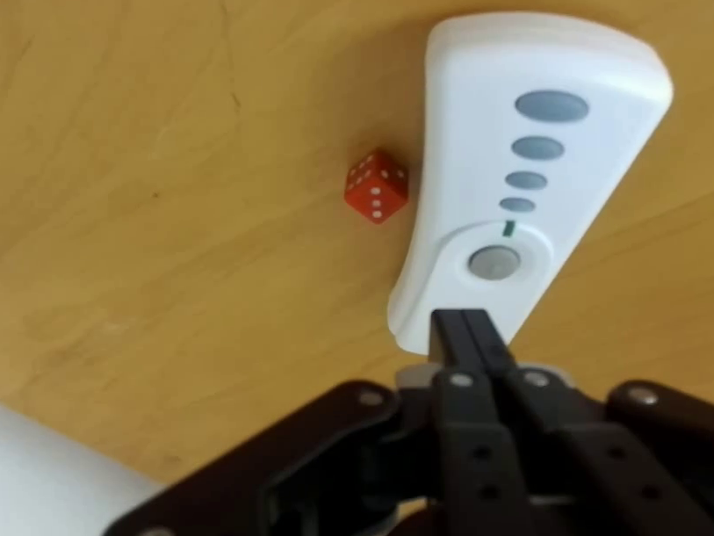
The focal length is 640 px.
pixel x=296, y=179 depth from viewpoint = 220 millimetres
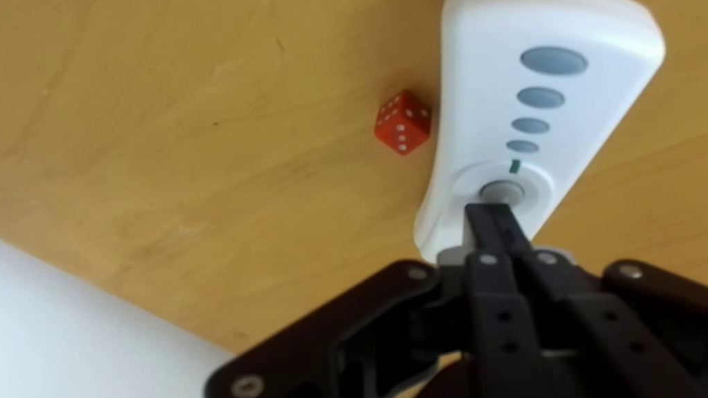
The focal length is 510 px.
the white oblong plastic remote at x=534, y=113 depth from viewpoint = 142 millimetres
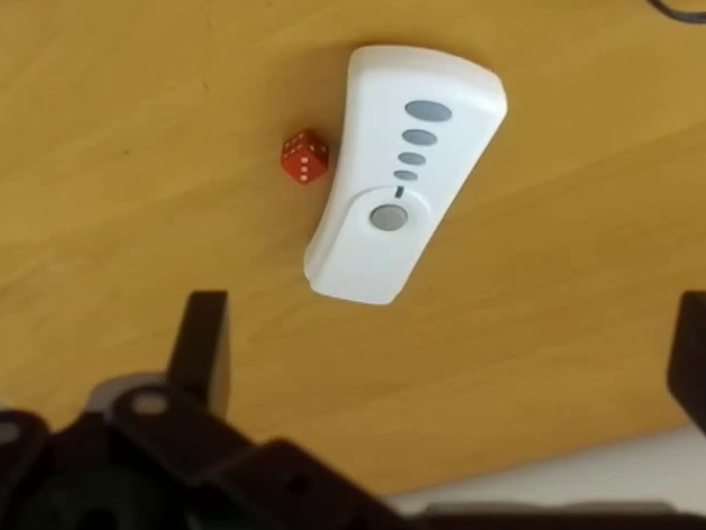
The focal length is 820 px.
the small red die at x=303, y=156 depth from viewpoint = 342 millimetres
